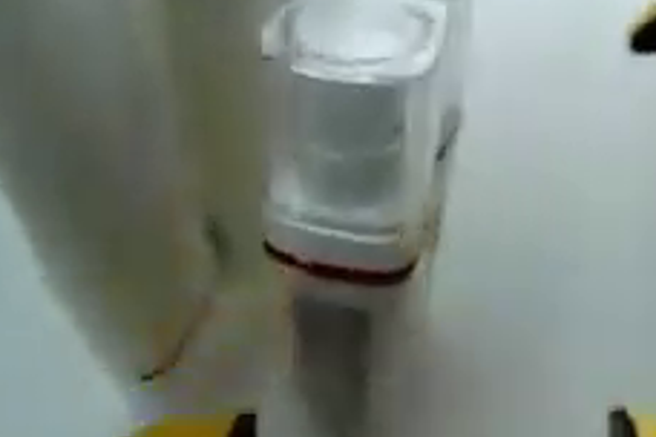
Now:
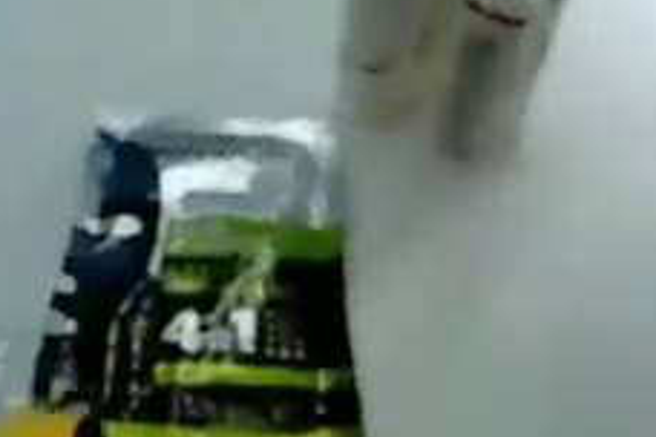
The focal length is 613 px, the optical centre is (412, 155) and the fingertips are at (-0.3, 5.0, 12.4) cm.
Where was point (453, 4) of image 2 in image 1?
[243, 212]
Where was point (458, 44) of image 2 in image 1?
[288, 297]
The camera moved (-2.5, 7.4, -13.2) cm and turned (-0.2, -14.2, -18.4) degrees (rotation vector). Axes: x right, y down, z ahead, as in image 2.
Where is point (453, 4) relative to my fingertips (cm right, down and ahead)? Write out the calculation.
Same point in image 1: (243, 212)
Lens distortion: small
With the camera's turn undone = (243, 212) rotated by (0.2, 14.2, 18.4) degrees = (388, 177)
Disparity in y = 177 − 4 = 173 px
Pixels from centre = 177 − 155 = 22 px
Depth = (focal length × move down − pixels from centre × move ahead) / disparity = (613 × 7.4 − 22 × (-13.2)) / 173 = (4536.2 − (-290.4)) / 173 = 4826.6 / 173 = 27.9 cm
Right of the camera = (x − centre x) × depth / focal length = (453 − 412) × 27.9 / 613 = 1.9 cm
Down from the camera = (y − centre y) × depth / focal length = (4 − 155) × 27.9 / 613 = -6.9 cm
From the fingertips = (right, down, depth) − fingertips = (1.9, -6.9, 27.9) − (-0.3, 5.0, 12.4) = (2.2, -11.9, 15.5) cm
Is that point where the fingertips would close? no
